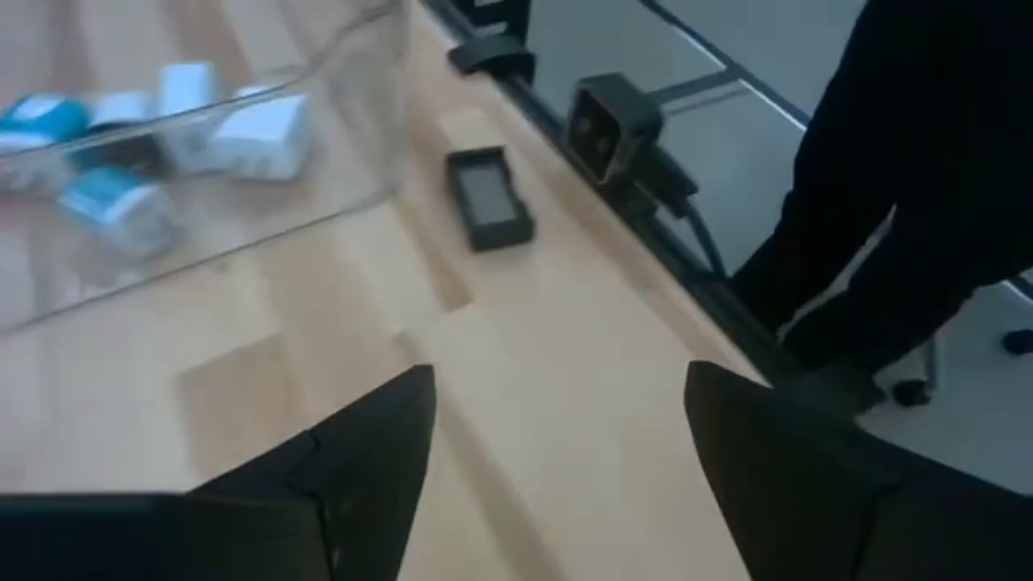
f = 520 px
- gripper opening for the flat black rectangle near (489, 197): 0.036 m
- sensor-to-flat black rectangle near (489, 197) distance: 0.303 m
